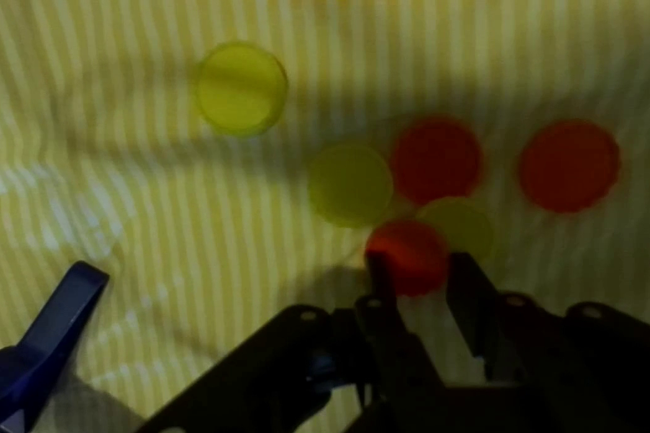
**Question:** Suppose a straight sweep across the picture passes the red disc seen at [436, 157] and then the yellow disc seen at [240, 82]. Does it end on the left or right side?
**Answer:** left

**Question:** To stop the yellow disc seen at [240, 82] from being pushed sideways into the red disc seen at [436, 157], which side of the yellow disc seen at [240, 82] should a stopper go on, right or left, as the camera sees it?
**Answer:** right

